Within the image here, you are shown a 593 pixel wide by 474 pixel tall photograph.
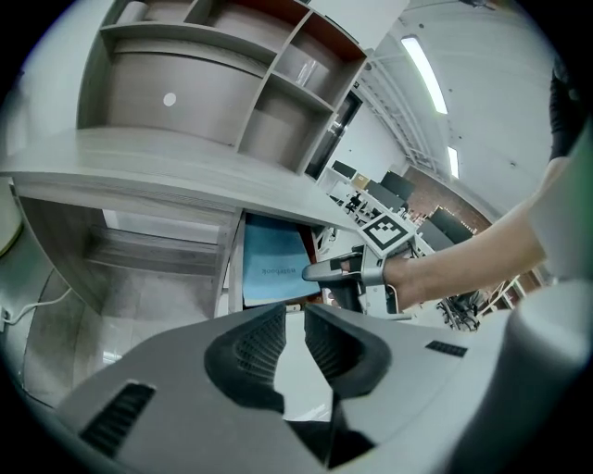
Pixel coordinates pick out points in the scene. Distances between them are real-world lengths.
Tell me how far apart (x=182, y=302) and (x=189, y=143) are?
0.784 meters

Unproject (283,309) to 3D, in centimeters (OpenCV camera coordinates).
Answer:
(-0.9, 5.8, 10.2)

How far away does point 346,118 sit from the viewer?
8.387 ft

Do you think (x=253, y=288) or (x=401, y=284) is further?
(x=253, y=288)

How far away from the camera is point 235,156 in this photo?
13.33 inches

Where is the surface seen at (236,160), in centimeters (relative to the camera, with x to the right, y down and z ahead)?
(-14.6, -19.3, 31.4)

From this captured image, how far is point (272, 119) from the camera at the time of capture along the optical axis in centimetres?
44.9

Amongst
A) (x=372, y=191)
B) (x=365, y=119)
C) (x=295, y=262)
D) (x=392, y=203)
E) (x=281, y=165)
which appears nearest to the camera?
(x=295, y=262)

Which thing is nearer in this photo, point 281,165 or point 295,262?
point 295,262

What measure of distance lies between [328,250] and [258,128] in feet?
4.033

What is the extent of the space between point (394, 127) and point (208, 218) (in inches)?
178.02

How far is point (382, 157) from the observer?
3.461 metres

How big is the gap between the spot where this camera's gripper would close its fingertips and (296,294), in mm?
142

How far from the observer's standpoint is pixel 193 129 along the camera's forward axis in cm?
37.1

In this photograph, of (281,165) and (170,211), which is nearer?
(170,211)

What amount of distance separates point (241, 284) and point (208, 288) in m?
0.740

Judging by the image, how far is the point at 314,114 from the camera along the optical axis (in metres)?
0.461

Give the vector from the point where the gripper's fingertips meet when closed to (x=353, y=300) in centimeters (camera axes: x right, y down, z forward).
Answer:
(9.2, 5.6, 10.5)

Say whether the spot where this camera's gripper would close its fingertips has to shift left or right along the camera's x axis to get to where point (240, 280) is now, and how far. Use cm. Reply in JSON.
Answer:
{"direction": "left", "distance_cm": 9.4}

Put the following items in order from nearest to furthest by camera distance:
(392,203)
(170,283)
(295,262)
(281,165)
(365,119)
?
1. (295,262)
2. (281,165)
3. (170,283)
4. (392,203)
5. (365,119)

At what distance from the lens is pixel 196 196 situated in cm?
15.3

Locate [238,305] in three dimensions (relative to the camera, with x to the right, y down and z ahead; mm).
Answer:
(-83, 104, 187)

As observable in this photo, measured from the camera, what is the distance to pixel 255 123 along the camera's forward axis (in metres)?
0.439

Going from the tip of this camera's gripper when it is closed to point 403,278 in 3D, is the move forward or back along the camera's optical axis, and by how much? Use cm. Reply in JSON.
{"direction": "forward", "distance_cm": 4.4}

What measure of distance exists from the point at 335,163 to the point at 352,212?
53.08 inches

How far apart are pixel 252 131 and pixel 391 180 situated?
99.75 inches

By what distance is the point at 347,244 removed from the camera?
6.968 feet
